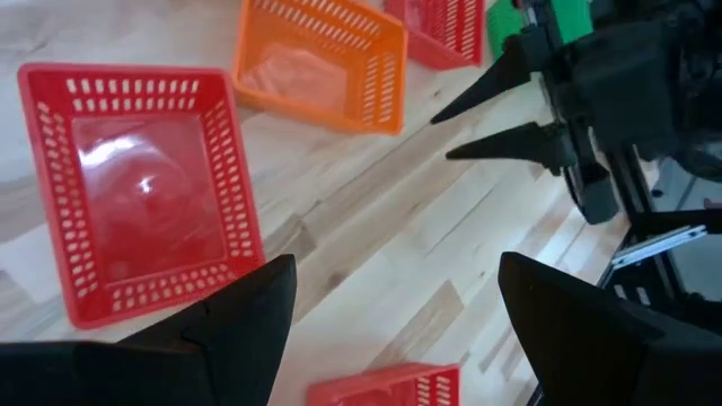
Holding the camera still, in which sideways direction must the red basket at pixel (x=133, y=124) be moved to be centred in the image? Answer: right
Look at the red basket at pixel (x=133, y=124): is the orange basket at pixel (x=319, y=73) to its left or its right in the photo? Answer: right
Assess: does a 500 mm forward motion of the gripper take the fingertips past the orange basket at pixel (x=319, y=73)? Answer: Yep.
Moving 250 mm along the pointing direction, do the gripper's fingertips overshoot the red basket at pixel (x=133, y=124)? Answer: Yep.
